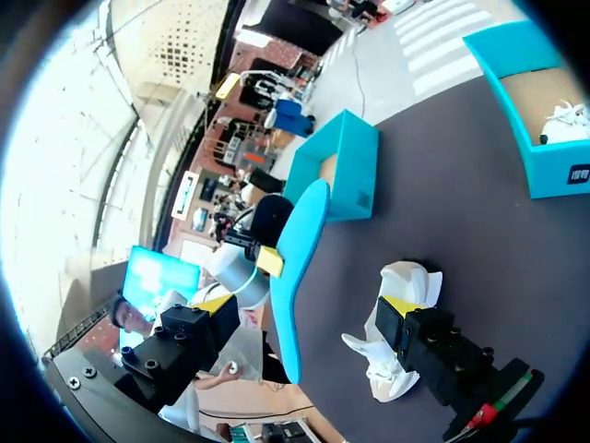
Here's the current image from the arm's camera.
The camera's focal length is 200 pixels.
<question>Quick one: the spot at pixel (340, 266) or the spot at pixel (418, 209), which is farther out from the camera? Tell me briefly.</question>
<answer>The spot at pixel (340, 266) is the farther one.</answer>
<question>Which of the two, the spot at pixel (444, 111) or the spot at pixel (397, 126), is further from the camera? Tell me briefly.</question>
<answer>The spot at pixel (397, 126) is further.</answer>
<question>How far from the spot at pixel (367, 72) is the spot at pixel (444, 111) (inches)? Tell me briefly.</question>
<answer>The distance is about 109.4 inches.</answer>
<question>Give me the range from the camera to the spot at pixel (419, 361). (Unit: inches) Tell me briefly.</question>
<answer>Roughly 2.2 inches from the viewpoint.</answer>
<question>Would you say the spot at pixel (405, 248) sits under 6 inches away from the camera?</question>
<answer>No</answer>
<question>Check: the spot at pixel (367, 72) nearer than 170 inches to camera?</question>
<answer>Yes</answer>
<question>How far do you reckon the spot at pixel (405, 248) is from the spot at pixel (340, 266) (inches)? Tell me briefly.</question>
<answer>roughly 9.0 inches</answer>
